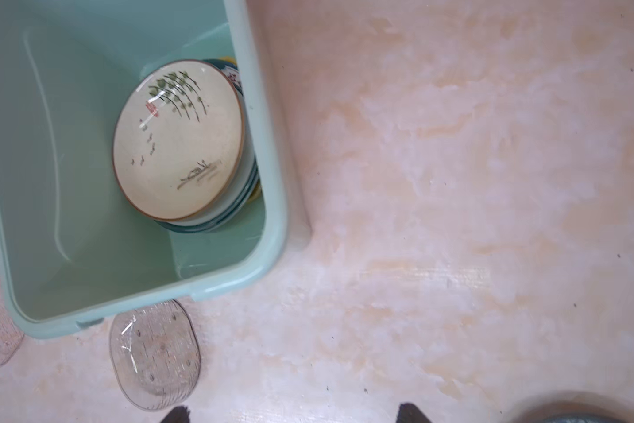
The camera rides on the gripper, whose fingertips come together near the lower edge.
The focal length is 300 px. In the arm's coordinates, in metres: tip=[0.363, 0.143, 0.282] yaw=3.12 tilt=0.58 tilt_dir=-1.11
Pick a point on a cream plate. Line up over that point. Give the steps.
Cream plate: pixel (179, 141)
Going straight down, the gripper lands at: (355, 307)
Error right in the picture ≈ -0.208 m
Error up in the picture ≈ 0.192 m
Picture right, in the arm's axes = (cos(yaw), sin(yaw)) = (cos(3.12), sin(3.12)) = (-1.000, 0.022)
Picture up, in the arm's axes = (-sin(yaw), cos(yaw)) = (-0.022, -1.000)
Move = error right × picture right + error up × picture up = -0.208 × (-1.000, 0.022) + 0.192 × (-0.022, -1.000) = (0.204, -0.197) m
Goal = tip + move = (0.363, 0.143) + (0.204, -0.197) = (0.567, -0.054) m
Length of the move = √(0.204² + (-0.197)²) = 0.284 m
Lined up before moving (within 0.02 m)? 0.284 ≥ 0.02, so no
